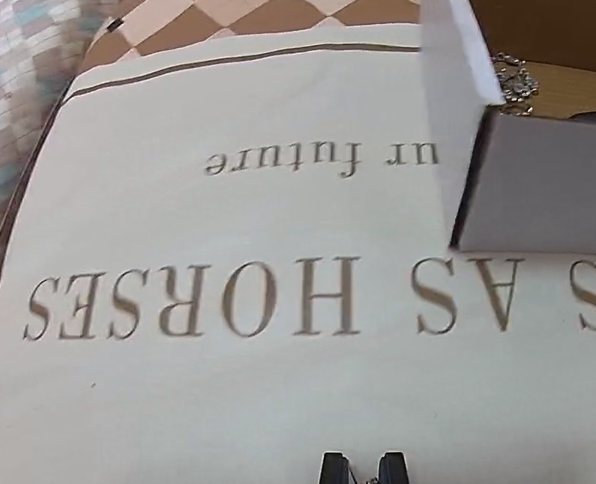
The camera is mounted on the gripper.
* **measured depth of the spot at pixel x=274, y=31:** 0.244 metres
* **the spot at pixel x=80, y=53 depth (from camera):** 0.353 metres
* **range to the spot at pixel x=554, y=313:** 0.142 metres
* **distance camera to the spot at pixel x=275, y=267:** 0.168 metres
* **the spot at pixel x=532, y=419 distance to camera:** 0.126 metres
